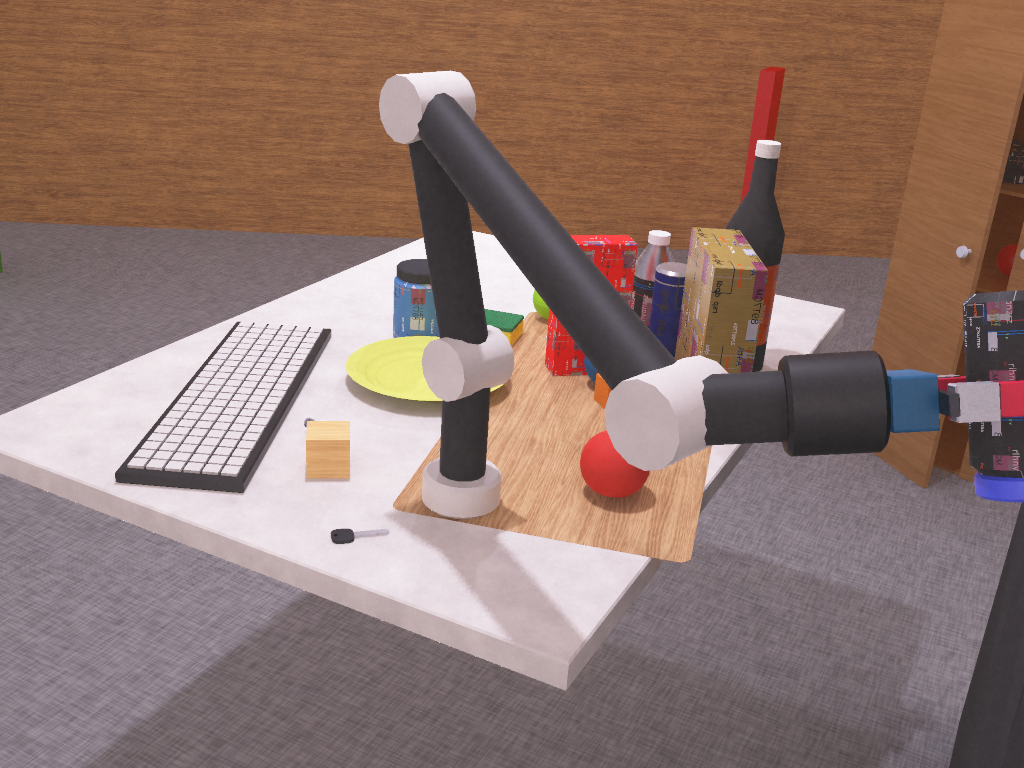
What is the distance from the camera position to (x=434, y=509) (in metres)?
1.10

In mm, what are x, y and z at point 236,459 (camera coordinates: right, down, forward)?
(-283, 78, 1146)

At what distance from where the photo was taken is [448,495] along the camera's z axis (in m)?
1.08

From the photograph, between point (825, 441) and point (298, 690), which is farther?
point (298, 690)

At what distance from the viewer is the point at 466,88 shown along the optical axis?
3.336 ft

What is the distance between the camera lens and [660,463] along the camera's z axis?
0.70 metres

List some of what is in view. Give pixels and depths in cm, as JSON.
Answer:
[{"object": "block", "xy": [328, 449], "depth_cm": 114.3}, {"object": "key", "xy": [350, 535], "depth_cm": 105.1}]

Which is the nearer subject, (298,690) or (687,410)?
(687,410)

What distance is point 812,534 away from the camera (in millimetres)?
2471

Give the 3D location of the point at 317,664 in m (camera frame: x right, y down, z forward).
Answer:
(-0.341, 0.491, 1.952)

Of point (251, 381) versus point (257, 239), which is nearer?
point (251, 381)

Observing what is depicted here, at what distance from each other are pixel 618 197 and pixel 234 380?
3.20 m

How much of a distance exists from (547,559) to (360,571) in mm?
174

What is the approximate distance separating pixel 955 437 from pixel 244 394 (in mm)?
2247

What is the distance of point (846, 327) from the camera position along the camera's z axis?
3.73 m

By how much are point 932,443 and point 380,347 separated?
169.5 centimetres

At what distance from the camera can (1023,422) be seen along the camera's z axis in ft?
2.19

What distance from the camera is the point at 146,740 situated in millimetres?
1755
